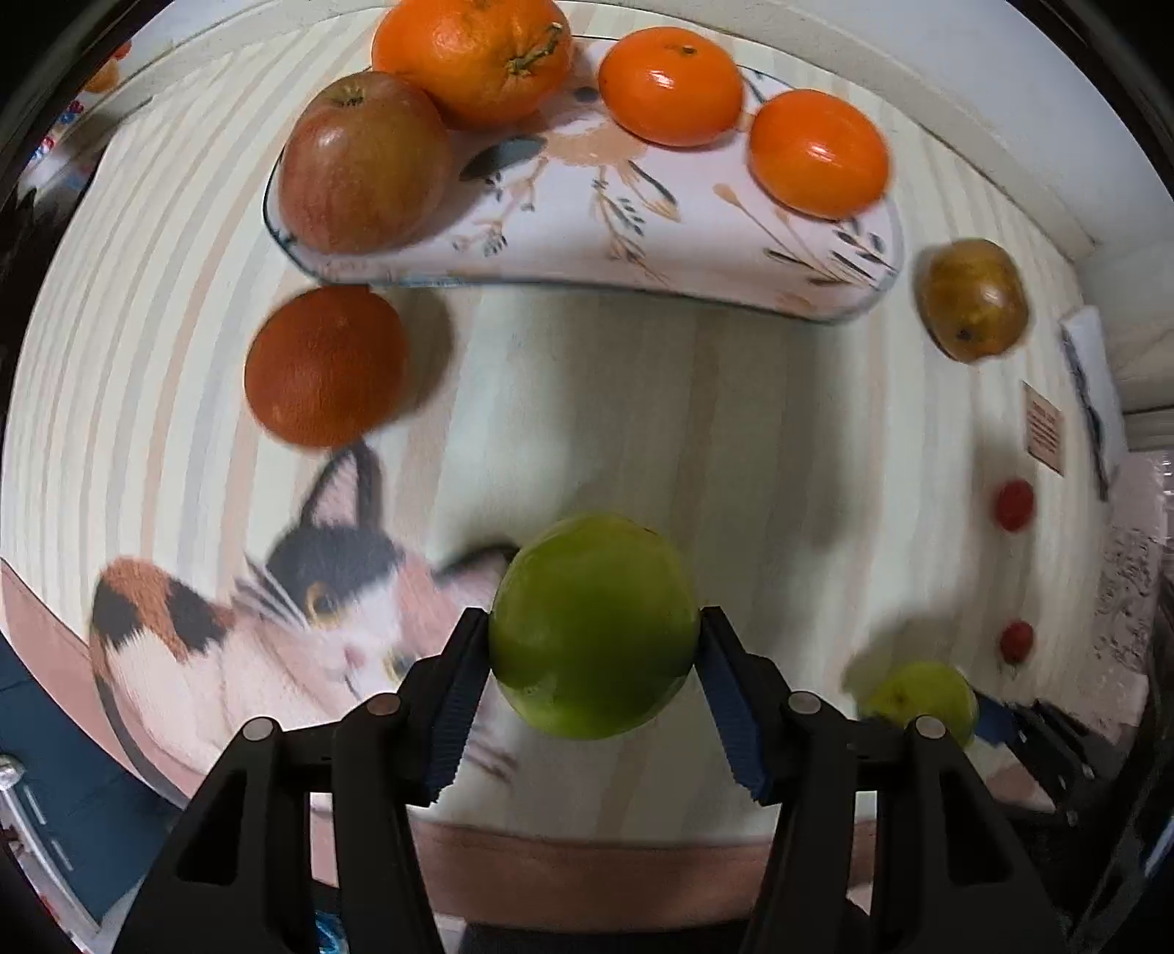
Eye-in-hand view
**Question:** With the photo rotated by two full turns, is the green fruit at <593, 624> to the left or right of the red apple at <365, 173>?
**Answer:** Right.

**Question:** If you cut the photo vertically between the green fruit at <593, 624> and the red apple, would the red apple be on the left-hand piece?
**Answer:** Yes.

